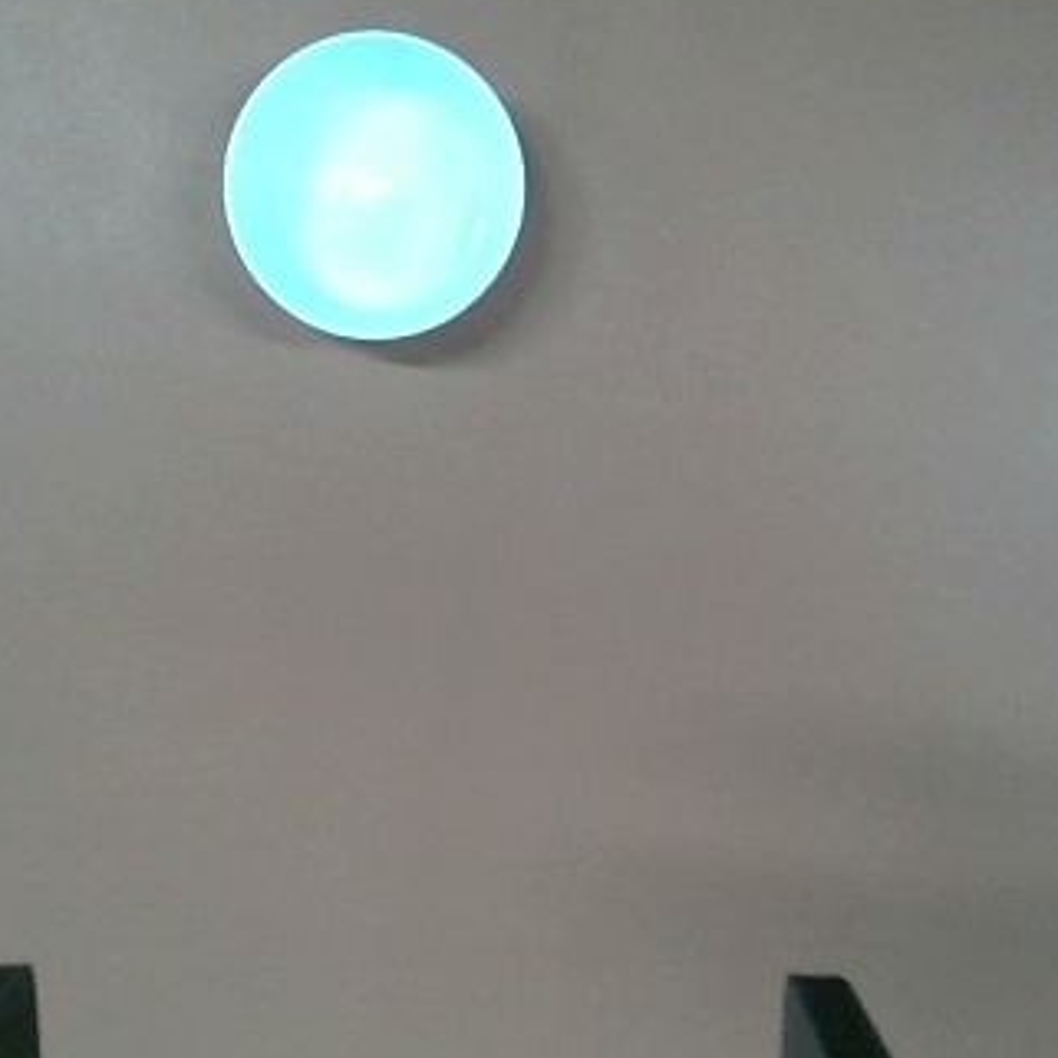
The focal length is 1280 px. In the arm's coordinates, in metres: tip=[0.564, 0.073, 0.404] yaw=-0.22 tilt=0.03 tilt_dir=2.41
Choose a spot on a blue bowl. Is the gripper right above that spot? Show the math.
Blue bowl: at (377, 169)
Spot straight below the gripper: (498, 584)
Error right in the image ~ -0.049 m
Error up in the image ~ 0.177 m
Image right, in the arm's axes = (cos(yaw), sin(yaw)) = (cos(-0.22), sin(-0.22)) = (0.976, -0.218)
Image up, in the arm's axes = (-sin(yaw), cos(yaw)) = (0.218, 0.976)
Move = error right * image right + error up * image up = -0.049 * (0.976, -0.218) + 0.177 * (0.218, 0.976) = (-0.009, 0.183) m
Goal = tip + move = (0.564, 0.073) + (-0.009, 0.183) = (0.555, 0.256) m
Distance to move = sqrt((-0.009)**2 + 0.183**2) = 0.183 m
Lined up (within 0.02 m)? 0.183 >= 0.02, so no
